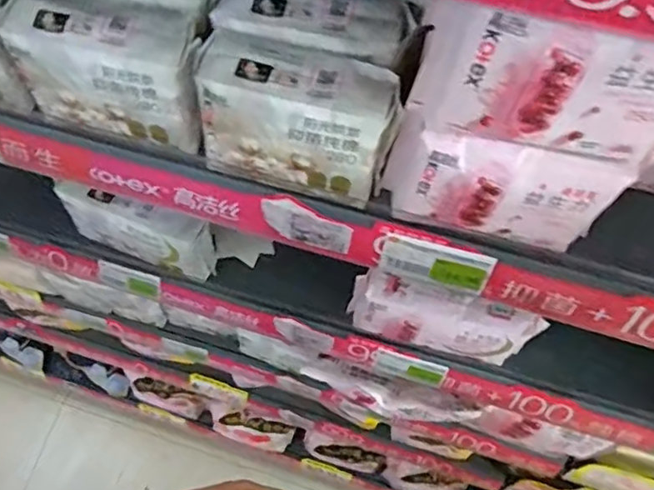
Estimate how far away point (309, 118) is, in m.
0.383
